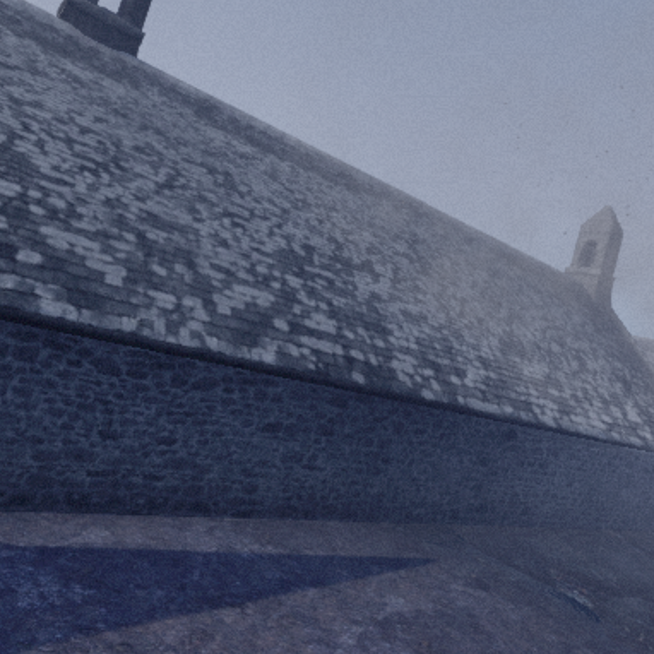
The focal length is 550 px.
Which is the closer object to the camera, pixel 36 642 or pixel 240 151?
pixel 36 642

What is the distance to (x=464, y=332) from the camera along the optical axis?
1541 cm

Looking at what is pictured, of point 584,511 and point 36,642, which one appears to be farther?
point 584,511

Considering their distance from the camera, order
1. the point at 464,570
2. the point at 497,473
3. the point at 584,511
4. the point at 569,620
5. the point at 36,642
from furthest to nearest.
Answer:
the point at 584,511, the point at 497,473, the point at 464,570, the point at 569,620, the point at 36,642

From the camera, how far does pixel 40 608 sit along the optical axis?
6653 millimetres

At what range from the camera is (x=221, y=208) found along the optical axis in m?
12.6

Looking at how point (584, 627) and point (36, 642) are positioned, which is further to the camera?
point (584, 627)

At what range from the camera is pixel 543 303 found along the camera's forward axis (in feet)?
67.6

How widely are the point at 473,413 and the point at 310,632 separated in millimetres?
7125

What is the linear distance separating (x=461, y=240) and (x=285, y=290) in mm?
10407

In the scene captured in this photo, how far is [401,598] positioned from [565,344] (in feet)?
43.3

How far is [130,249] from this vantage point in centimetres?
1005

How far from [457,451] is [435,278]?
18.1 ft

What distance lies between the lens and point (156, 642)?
259 inches

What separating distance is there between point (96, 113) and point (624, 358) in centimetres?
2115

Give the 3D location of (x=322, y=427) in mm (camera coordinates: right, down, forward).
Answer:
(-39, 1981, 11269)

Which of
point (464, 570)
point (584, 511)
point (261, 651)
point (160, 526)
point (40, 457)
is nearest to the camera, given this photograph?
point (261, 651)

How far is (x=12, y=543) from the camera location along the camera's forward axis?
781 cm

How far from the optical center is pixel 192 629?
699cm

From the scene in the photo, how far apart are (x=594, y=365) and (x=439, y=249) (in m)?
7.56

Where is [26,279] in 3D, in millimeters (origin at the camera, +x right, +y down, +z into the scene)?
(-4398, -731, 8417)

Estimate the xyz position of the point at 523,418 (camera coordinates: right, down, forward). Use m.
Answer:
(5.23, 2.39, 14.37)

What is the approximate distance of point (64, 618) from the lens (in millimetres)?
6583
